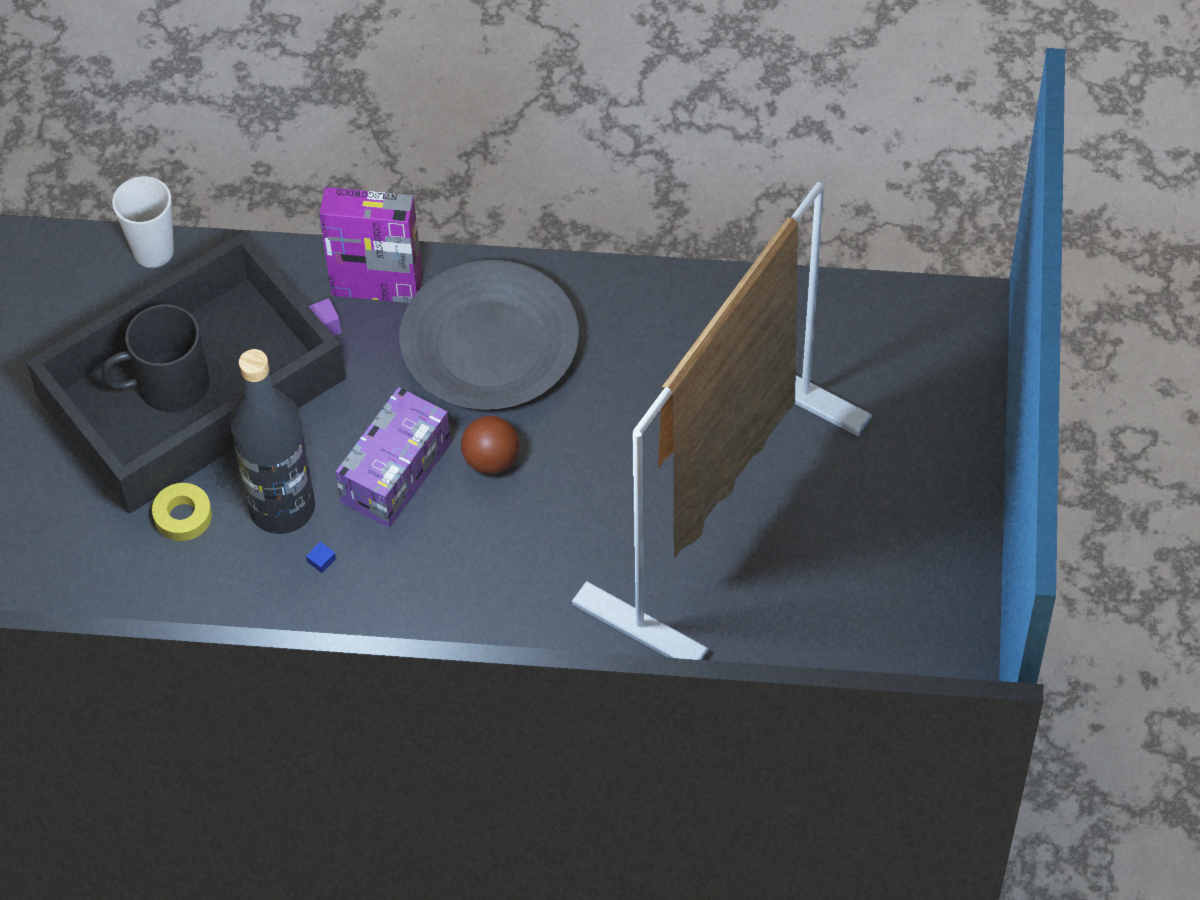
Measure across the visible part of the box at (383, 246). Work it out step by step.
Real span ≈ 11.2 cm
Edge pixels: (323, 241), (419, 249)
Span in the image = √((419 - 323)² + (249 - 241)²) = 96 px
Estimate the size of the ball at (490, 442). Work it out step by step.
Real span ≈ 6.5 cm
Edge pixels: (490, 416), (490, 473)
Span in the image = 473 - 416 = 57 px
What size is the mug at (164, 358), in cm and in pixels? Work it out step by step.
Real span ≈ 11.7 cm
Edge pixels: (144, 401), (187, 311)
Span in the image = √((187 - 144)² + (401 - 311)²) = 100 px
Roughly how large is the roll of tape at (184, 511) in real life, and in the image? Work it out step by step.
Real span ≈ 6.4 cm
Edge pixels: (154, 519), (209, 505)
Span in the image = √((209 - 154)² + (519 - 505)²) = 57 px
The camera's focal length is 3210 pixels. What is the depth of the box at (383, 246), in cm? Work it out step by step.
Depth = focal length · real span / span in the image = 3210 · 11.2 / 96 = 374.5 cm
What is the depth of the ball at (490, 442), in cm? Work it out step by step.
Depth = focal length · real span / span in the image = 3210 · 6.5 / 57 = 366.1 cm
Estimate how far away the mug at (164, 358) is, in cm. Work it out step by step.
Depth = focal length · real span / span in the image = 3210 · 11.7 / 100 = 375.6 cm
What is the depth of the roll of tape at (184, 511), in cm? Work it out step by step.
Depth = focal length · real span / span in the image = 3210 · 6.4 / 57 = 360.4 cm
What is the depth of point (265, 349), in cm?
377.1
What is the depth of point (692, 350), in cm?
326.0
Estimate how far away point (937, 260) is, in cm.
485.4
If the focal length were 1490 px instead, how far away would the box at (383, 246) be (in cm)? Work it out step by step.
Depth = focal length · real span / span in the image = 1490 · 11.2 / 96 = 173.8 cm
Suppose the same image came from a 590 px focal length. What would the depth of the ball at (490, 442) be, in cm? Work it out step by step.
Depth = focal length · real span / span in the image = 590 · 6.5 / 57 = 67.3 cm
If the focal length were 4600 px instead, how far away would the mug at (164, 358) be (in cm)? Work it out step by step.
Depth = focal length · real span / span in the image = 4600 · 11.7 / 100 = 538.2 cm
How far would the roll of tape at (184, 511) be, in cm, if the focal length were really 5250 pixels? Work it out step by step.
Depth = focal length · real span / span in the image = 5250 · 6.4 / 57 = 589.5 cm
